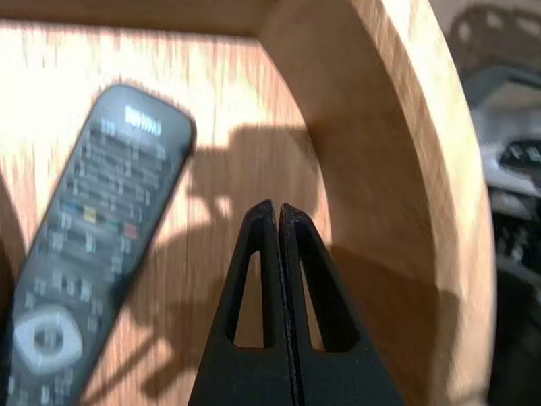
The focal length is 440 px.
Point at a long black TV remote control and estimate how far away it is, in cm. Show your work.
Pixel: (136, 138)
Edges: (26, 260), (121, 303)
Span in the image = sqrt((121 - 26)^2 + (303 - 260)^2) = 104 px
Actual span: about 5.5 cm
Depth = focal length * actual span / span in the image = 440 * 5.5 / 104 = 23.3 cm
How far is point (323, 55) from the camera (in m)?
0.167
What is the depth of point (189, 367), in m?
0.254
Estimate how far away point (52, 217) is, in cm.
22.4
